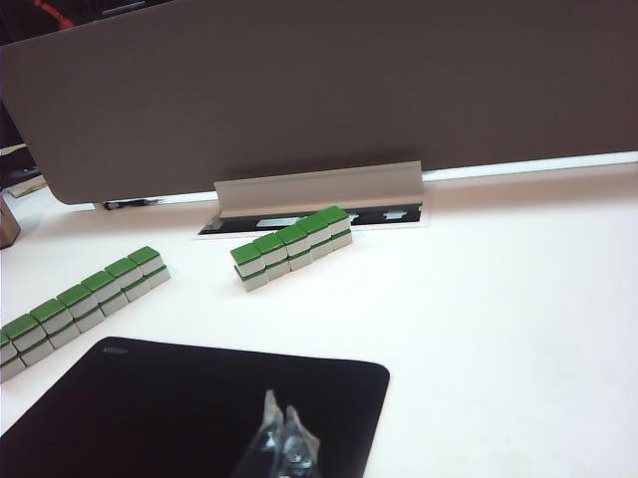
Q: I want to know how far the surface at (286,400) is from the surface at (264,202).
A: Around 46 cm.
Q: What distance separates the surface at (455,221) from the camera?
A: About 63 cm.
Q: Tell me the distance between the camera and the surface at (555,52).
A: Around 59 cm.
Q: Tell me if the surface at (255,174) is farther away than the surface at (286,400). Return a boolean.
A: true
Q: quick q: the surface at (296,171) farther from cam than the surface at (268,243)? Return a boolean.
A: true
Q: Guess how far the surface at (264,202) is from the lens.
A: It's about 81 cm away.
